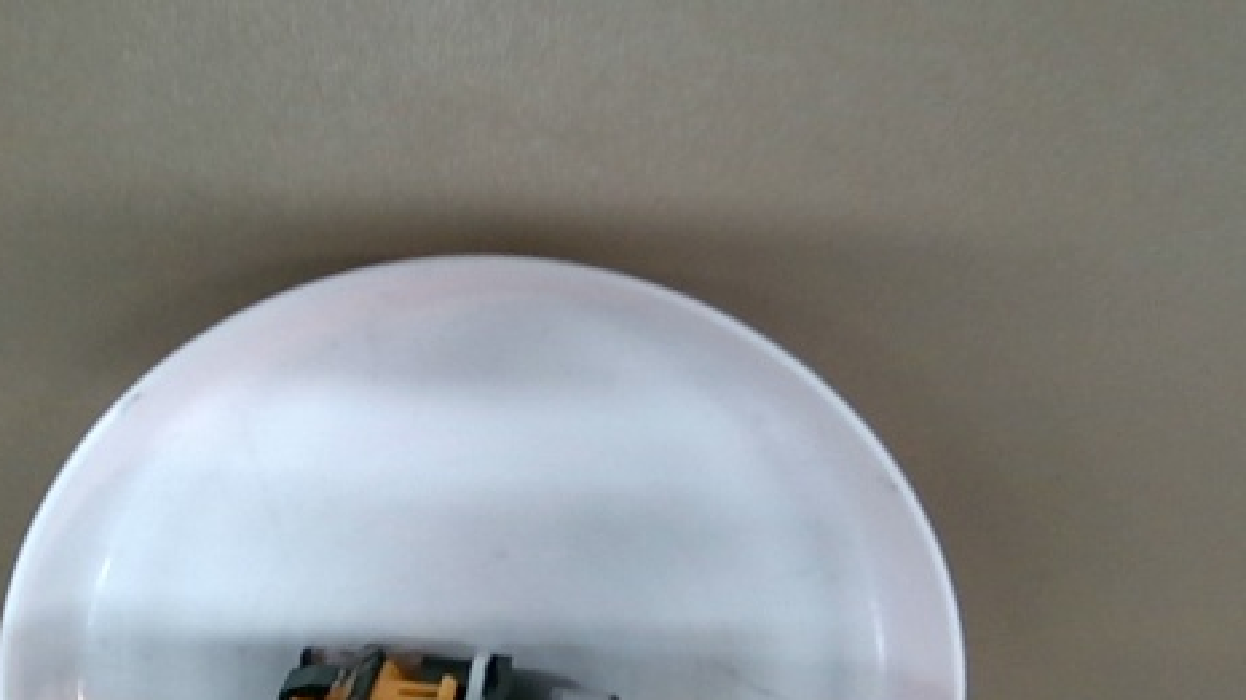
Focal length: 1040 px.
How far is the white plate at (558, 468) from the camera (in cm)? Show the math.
True size ≈ 18.1 cm
Opposite edges: (1, 665), (960, 665)
Size in pixels = 960 − 1 = 959 px
Depth = focal length × true size / size in pixels = 1040 × 18.1 / 959 = 19.6 cm
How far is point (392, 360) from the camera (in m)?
0.197
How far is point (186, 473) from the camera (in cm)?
20.1
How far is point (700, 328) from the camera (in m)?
0.184
